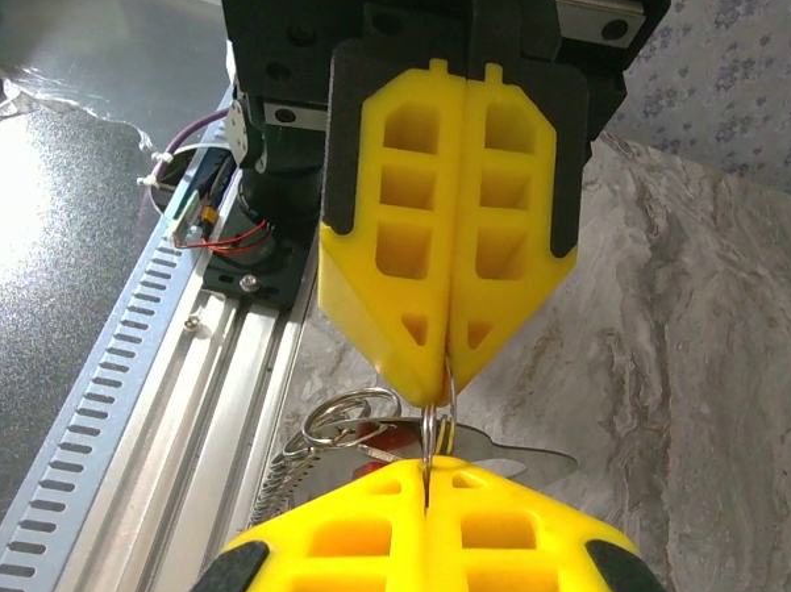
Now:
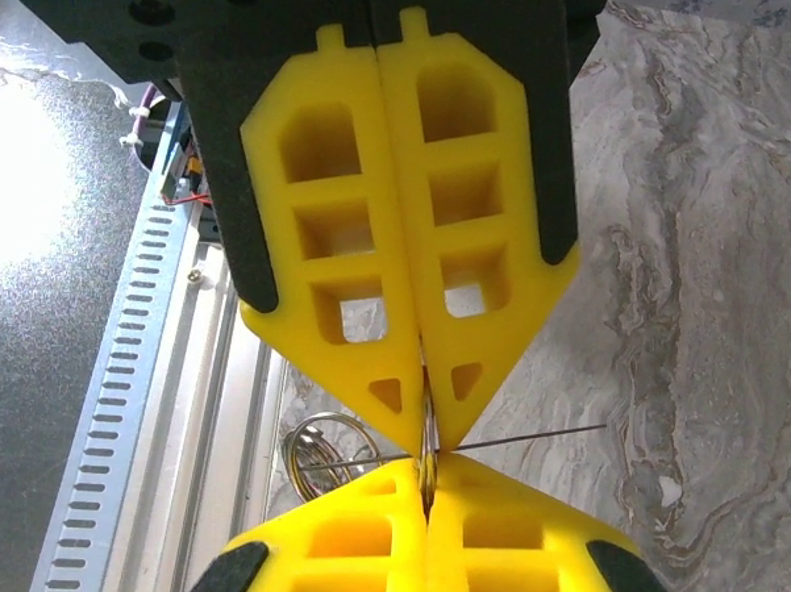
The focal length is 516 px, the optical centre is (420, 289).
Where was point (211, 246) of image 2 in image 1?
[213, 296]
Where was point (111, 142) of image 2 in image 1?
[127, 181]
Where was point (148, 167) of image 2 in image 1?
[160, 210]
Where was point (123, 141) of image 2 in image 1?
[140, 181]
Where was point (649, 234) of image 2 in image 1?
[640, 341]
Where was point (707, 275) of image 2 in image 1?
[694, 387]
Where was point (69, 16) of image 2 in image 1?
moved
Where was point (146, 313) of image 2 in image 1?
[132, 355]
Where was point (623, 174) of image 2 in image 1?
[616, 282]
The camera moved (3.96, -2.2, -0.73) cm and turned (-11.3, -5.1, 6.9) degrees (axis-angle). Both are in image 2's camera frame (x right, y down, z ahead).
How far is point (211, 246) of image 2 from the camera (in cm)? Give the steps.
Same point in image 1: (213, 296)
Lens distortion: small
With the camera's turn undone = (213, 296) rotated by (11.3, 5.1, -6.9) degrees = (259, 217)
Parallax in x = 259 - 211 = 48 px
Pixels from centre = 259 - 420 = -161 px
Depth = (focal length * move right - pixels from centre * move ahead) / parallax = (516 * 3.96 - (-161) * (-0.73)) / 48 = (2043.36 - 117.53) / 48 = 1925.83 / 48 = 40.1 cm
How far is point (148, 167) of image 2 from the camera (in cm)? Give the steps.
Same point in image 1: (160, 210)
Lens distortion: small
With the camera's turn undone = (160, 210) rotated by (11.3, 5.1, -6.9) degrees = (192, 137)
Parallax in x = 192 - 148 = 44 px
Pixels from centre = 192 - 420 = -228 px
Depth = (focal length * move right - pixels from centre * move ahead) / parallax = (516 * 3.96 - (-228) * (-0.73)) / 44 = (2043.36 - 166.44) / 44 = 1876.92 / 44 = 42.7 cm
